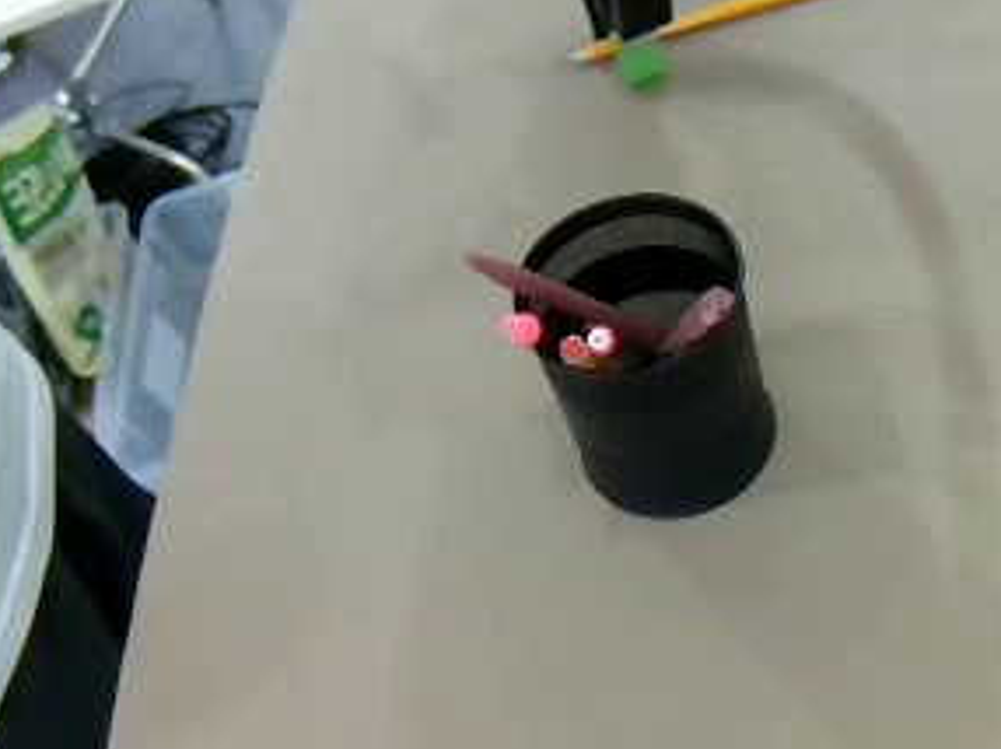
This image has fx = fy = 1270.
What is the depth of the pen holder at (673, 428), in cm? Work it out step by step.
Actual span ≈ 12.6 cm
Edge pixels: (618, 197), (685, 516)
Span in pixels = √((685 - 618)² + (516 - 197)²) = 326 px
Distance from the camera = focal length · actual span / span in pixels = 1270 · 12.6 / 326 = 49.1 cm
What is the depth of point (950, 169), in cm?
57.1
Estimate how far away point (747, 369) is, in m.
0.46
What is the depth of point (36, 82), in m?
2.51
